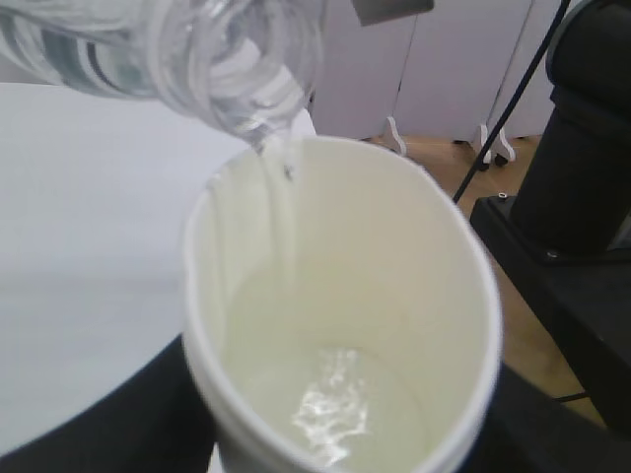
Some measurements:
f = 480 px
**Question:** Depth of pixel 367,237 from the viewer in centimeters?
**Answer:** 12.1 cm.

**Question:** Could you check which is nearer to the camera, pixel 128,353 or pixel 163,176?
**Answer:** Pixel 128,353.

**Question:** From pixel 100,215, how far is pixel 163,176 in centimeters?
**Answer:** 6.3 cm.

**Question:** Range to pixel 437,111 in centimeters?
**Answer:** 205.6 cm.

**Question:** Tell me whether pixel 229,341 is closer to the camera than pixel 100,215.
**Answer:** Yep.

